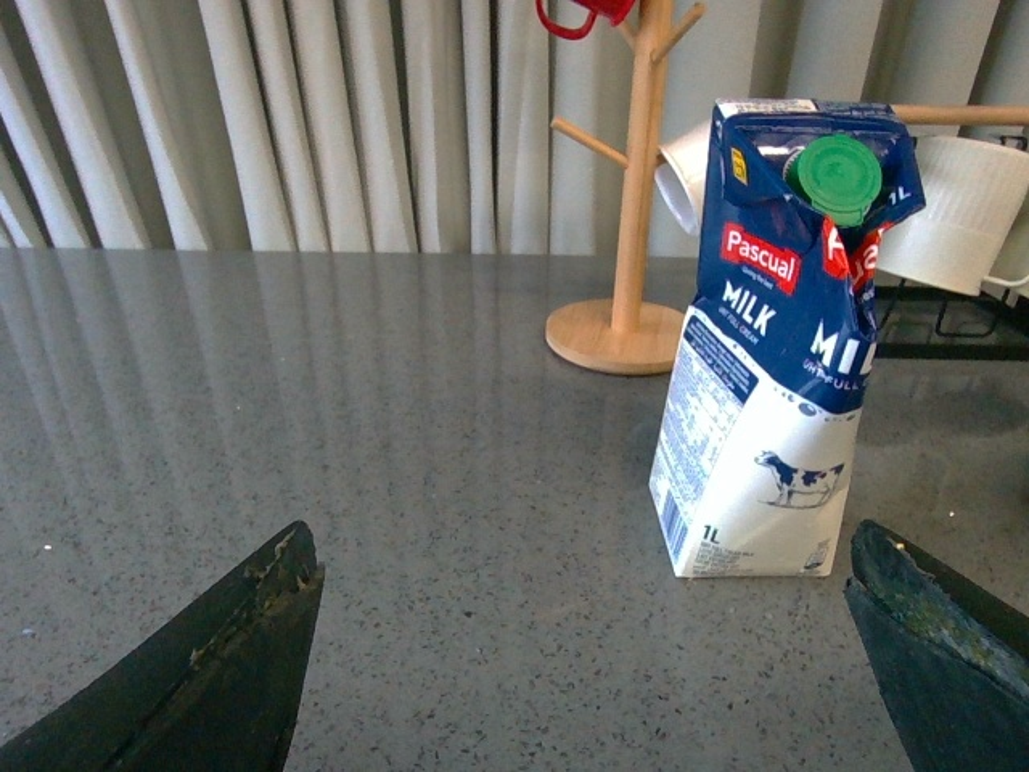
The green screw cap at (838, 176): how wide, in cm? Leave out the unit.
2.9
